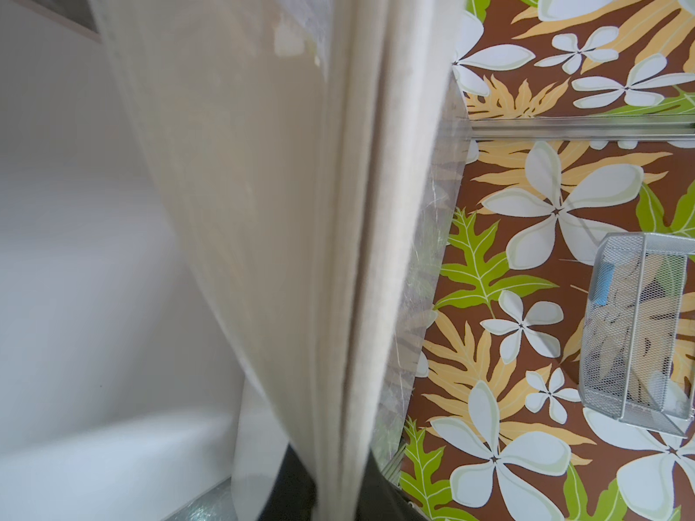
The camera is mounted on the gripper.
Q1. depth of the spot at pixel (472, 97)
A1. about 603 mm

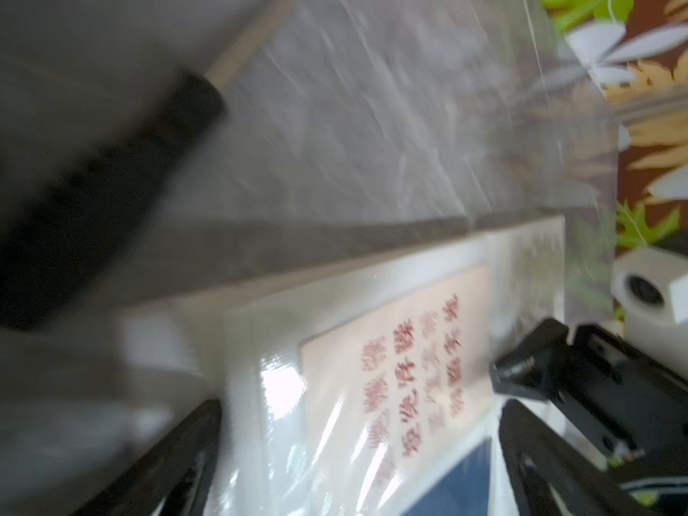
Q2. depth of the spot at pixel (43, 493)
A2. about 80 mm

